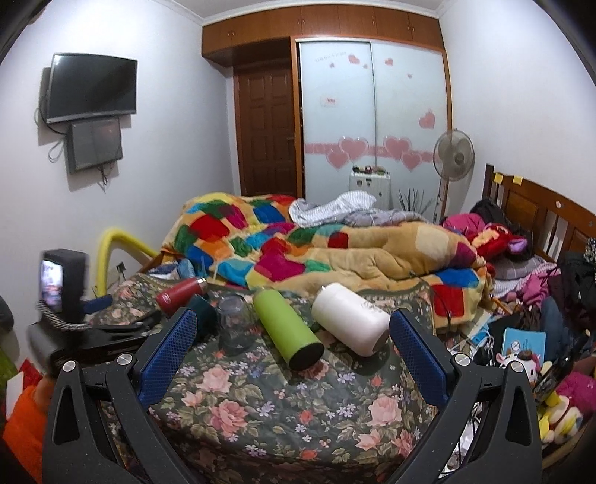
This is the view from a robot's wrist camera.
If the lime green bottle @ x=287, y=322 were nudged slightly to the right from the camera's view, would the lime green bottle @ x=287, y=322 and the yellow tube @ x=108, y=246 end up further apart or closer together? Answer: further apart
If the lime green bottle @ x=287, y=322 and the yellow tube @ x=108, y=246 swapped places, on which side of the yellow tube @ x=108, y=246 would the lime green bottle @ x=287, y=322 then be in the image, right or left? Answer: left
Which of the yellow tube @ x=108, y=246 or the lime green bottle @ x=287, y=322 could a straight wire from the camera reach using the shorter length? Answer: the lime green bottle
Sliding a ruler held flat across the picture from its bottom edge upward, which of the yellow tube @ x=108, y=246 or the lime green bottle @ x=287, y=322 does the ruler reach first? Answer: the lime green bottle
